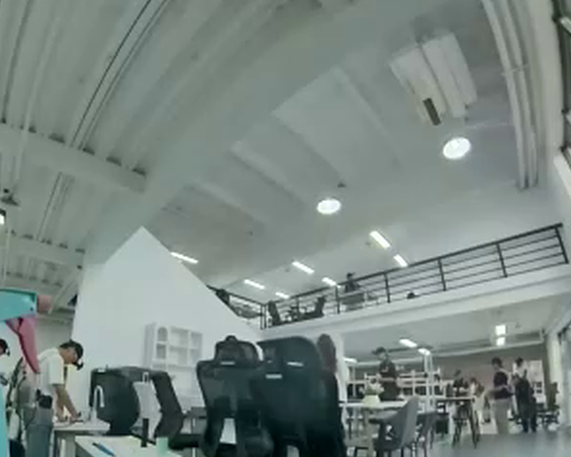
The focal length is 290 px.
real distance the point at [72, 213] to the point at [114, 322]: 1.54 m
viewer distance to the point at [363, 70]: 4.67 m
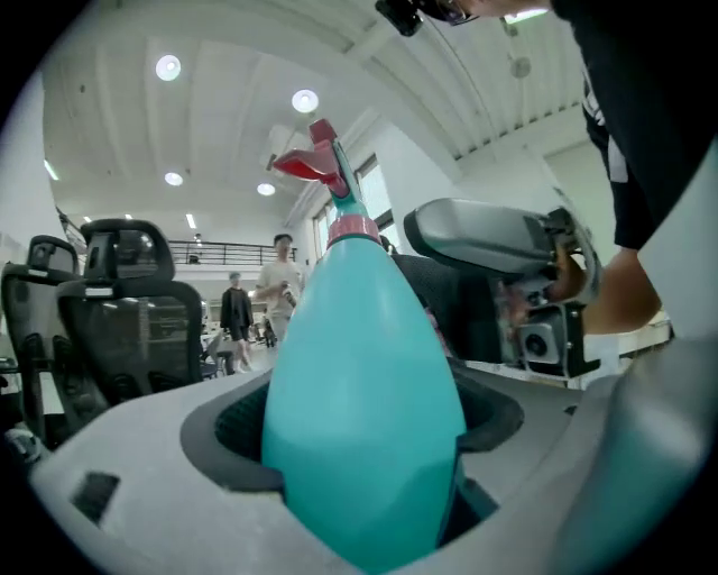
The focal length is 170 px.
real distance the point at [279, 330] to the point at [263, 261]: 4.76 m
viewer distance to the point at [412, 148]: 2.44 m
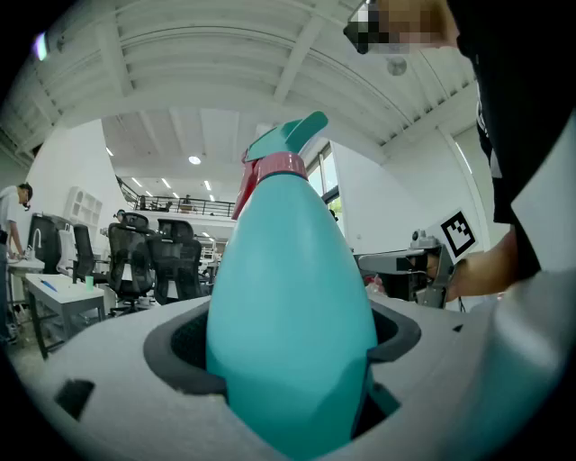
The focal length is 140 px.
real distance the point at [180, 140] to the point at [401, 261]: 7.04 m
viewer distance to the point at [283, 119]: 1.31 m
